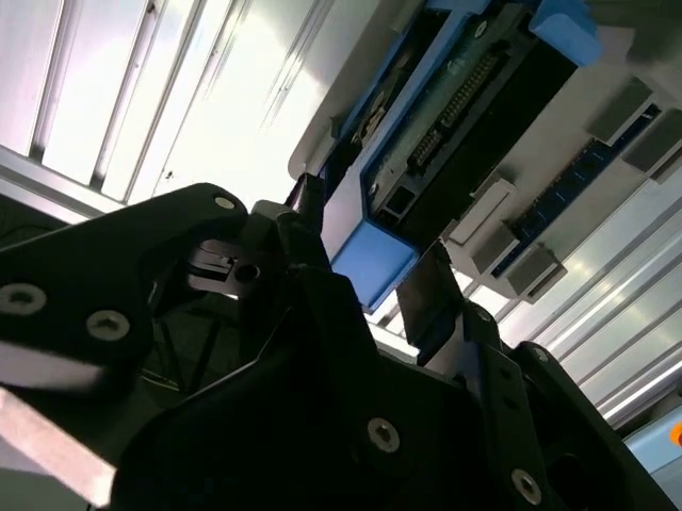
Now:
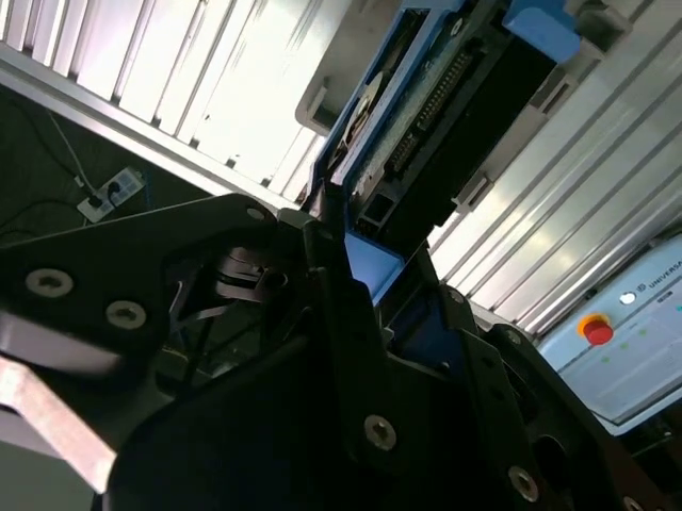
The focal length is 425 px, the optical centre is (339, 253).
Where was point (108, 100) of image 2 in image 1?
[26, 155]
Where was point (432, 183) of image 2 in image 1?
moved
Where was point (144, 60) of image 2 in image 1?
[72, 99]
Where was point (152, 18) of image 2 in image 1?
[78, 38]
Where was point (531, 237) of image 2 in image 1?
[614, 318]
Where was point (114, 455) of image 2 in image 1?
on the gripper
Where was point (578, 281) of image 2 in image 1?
[673, 367]
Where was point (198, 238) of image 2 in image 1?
on the gripper
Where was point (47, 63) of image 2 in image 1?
out of view
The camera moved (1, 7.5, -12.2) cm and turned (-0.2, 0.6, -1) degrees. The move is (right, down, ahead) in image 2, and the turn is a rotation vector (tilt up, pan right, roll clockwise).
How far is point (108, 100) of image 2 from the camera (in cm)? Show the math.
Same point in image 1: (26, 155)
Lens distortion: small
With the camera's turn undone = (26, 155) rotated by (0.2, -0.6, 1) degrees = (21, 147)
Parallax in x = 21 - 108 = -87 px
Pixels from centre = 21 - 339 = -318 px
Depth = (focal length · move right - pixels from centre · move ahead) / parallax = (425 · 1 - (-318) · (-12.2)) / (-87) = (425 - 3879.6) / (-87) = -3454.6 / (-87) = 39.7 cm
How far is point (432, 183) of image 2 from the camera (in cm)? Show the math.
Same point in image 1: it moved, so can't triangulate
Depth by eye ≈ 11.4 cm
